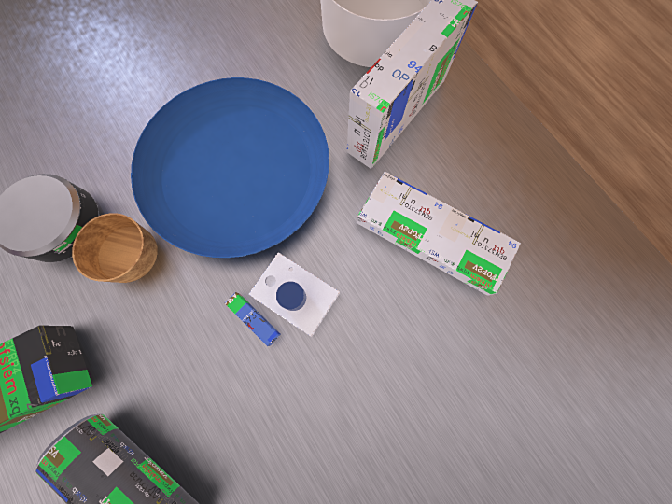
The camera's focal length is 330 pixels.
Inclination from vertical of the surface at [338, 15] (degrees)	1°
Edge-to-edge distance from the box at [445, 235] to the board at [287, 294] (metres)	0.07 m
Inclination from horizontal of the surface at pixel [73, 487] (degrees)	7°
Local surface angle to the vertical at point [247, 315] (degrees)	90°
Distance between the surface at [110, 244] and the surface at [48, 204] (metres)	0.06 m
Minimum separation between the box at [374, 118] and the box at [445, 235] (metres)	0.02 m
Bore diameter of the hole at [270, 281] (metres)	0.01 m
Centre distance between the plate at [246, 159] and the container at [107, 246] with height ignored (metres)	0.14 m
